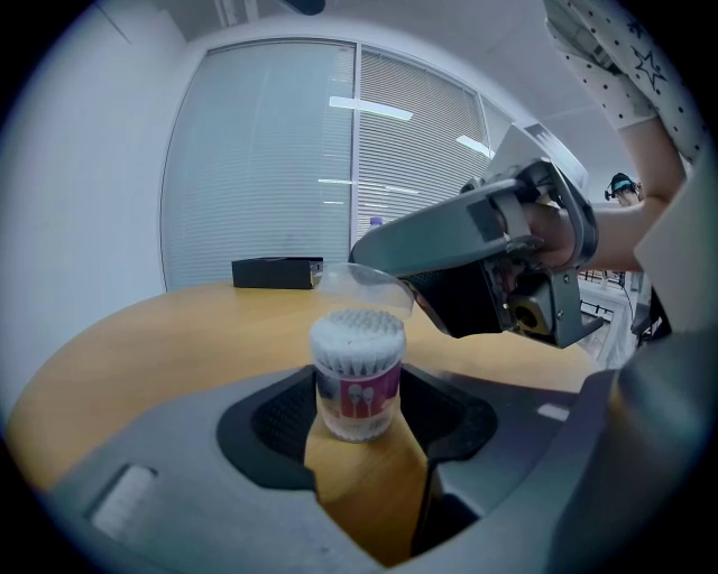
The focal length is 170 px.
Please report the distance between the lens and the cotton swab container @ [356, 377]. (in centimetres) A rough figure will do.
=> The cotton swab container @ [356, 377] sits about 7 centimeters away.
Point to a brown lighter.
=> I'd need a view that shows the brown lighter, and this one doesn't.
